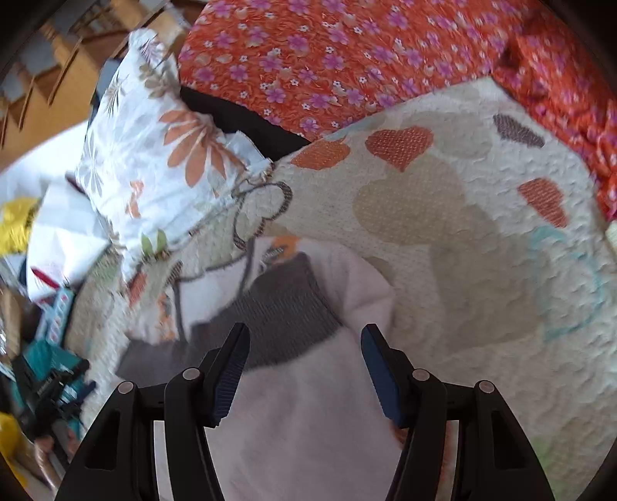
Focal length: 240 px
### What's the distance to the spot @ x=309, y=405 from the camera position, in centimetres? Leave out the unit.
13.5

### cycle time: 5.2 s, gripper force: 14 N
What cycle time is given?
5.2 s

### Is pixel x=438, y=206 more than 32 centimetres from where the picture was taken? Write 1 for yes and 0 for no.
0

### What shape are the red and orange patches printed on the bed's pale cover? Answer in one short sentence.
They are heart-shaped.

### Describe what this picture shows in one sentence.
A gripper's two dark fingers reach toward a pale pink and grey piece of fabric on a patterned bed cover, with a pillow and a bright floral cloth behind it.

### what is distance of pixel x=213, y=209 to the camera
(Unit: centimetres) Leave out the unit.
37.3

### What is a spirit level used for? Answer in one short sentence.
It is used to check whether a surface is perfectly horizontal or vertical.

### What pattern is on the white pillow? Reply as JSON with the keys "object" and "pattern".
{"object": "white pillow", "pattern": "flowers and leaves"}

